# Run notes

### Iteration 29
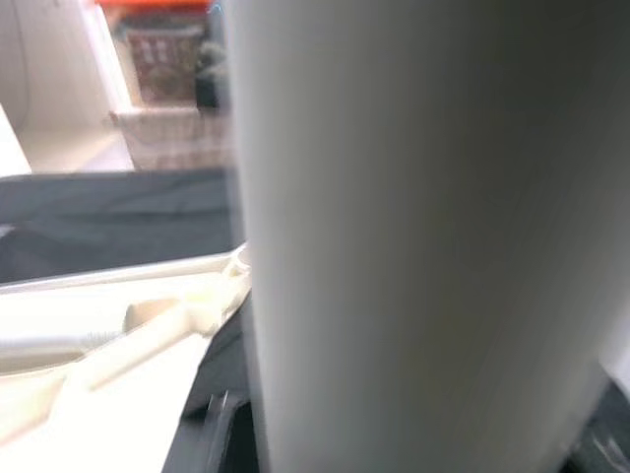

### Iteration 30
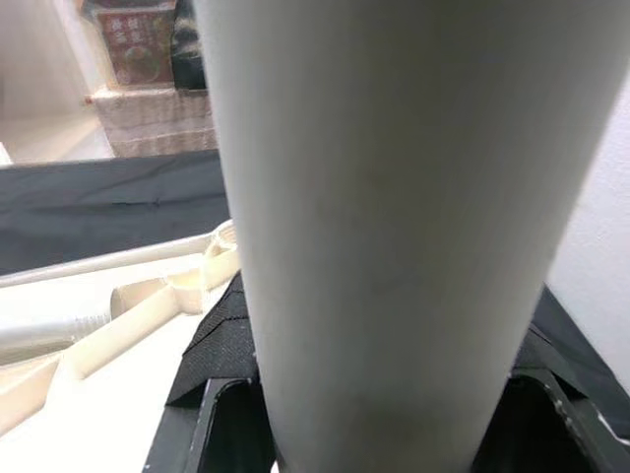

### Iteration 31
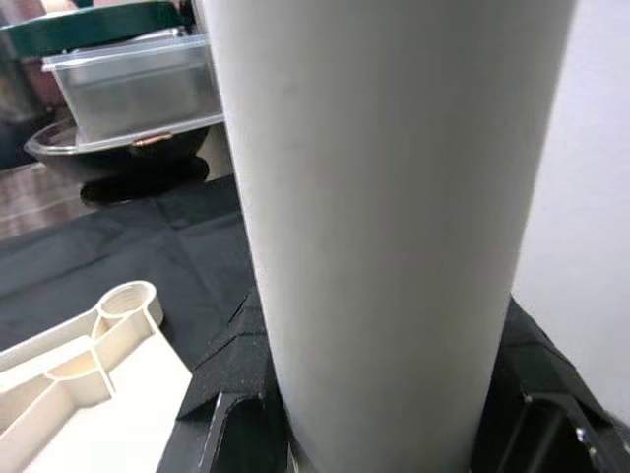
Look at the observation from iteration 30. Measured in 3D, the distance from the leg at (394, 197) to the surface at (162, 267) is 14.0 inches.
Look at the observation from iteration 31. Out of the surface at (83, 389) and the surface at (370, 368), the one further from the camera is the surface at (83, 389).
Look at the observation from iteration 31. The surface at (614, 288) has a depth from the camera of 10.0 inches.
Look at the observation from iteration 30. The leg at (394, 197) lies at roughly 1.6 inches from the camera.
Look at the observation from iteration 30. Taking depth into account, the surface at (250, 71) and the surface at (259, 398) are 1.8 inches apart.
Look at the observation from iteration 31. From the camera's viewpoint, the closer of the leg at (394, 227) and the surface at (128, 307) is the leg at (394, 227).
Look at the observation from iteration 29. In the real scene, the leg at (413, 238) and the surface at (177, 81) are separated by 42.0 inches, point to point.
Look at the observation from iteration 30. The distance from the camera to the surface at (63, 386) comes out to 11.2 inches.
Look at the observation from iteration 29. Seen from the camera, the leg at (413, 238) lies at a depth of 1.8 inches.
